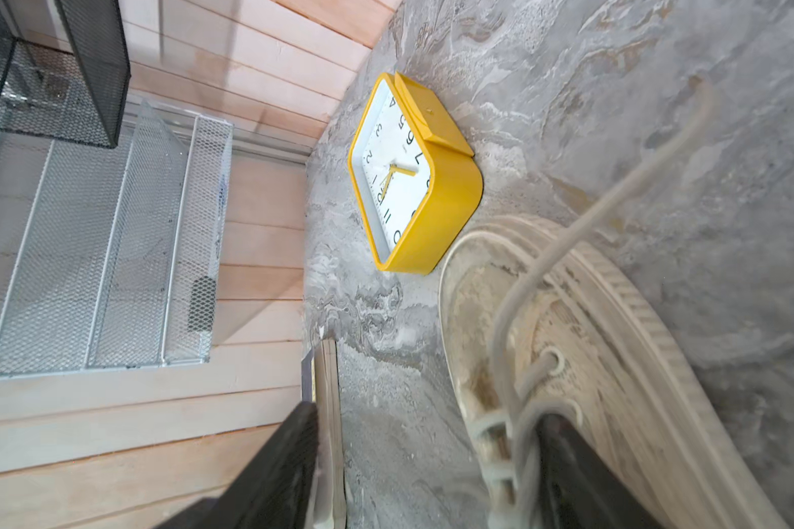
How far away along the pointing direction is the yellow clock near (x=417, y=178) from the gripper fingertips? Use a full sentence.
Ignoring sideways offset, the yellow clock near (x=417, y=178) is ahead of the fingertips along the gripper's axis by 17.7 centimeters.
